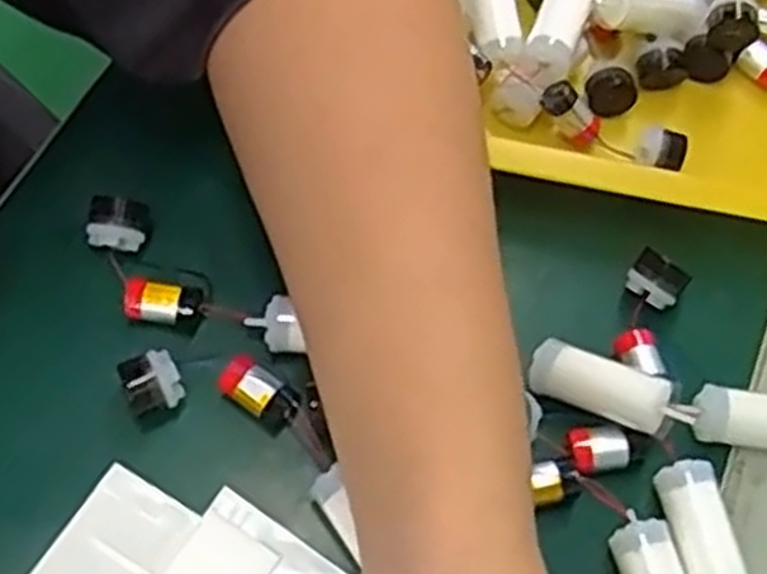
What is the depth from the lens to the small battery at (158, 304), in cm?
36.3
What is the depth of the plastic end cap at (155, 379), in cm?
34.6
